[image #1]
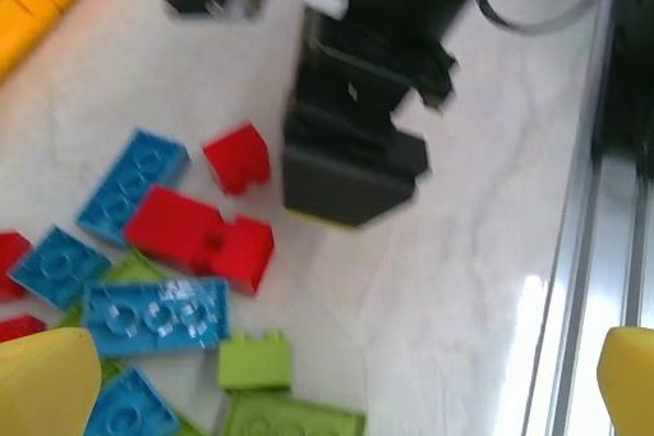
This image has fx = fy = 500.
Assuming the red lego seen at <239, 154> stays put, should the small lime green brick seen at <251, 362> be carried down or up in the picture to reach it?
up

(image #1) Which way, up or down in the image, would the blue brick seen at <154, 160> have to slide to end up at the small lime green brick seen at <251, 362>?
down

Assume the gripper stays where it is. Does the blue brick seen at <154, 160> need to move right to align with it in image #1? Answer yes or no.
yes

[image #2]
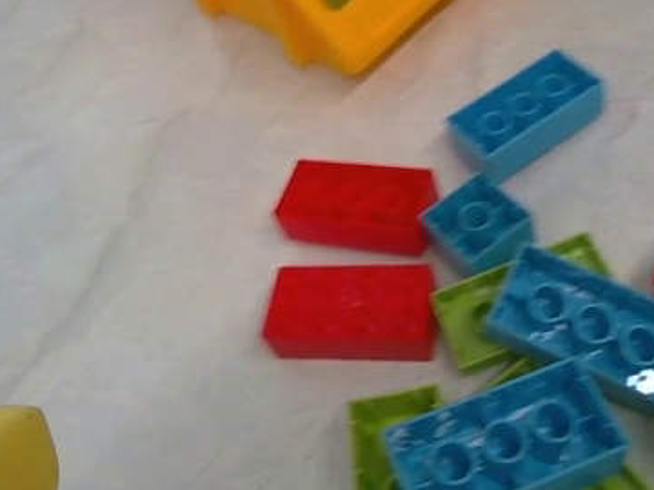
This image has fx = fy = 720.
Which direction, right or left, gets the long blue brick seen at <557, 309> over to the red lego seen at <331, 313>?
left

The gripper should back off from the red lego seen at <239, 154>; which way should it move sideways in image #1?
right

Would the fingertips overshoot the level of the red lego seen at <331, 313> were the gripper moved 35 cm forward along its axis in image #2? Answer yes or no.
yes

